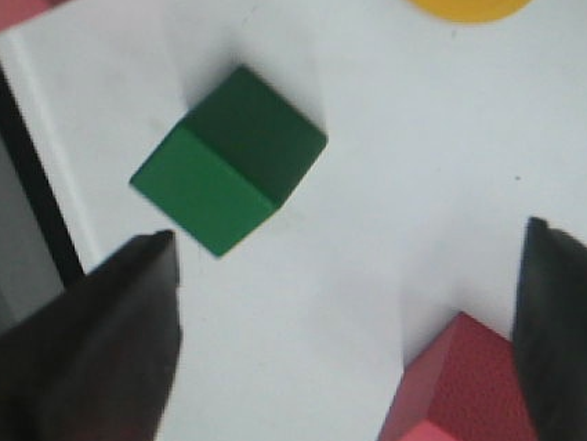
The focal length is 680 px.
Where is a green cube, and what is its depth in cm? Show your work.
Location: (228, 165)
Endpoints: (178, 223), (284, 100)
Apparent span = √((284 - 178)² + (223 - 100)²) = 162 px
Real span ≈ 6.3 cm
Distance = focal length × real span / apparent span = 680 × 6.3 / 162 = 26.4 cm
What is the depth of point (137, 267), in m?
0.099
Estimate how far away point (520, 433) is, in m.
0.264
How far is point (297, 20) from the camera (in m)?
0.254
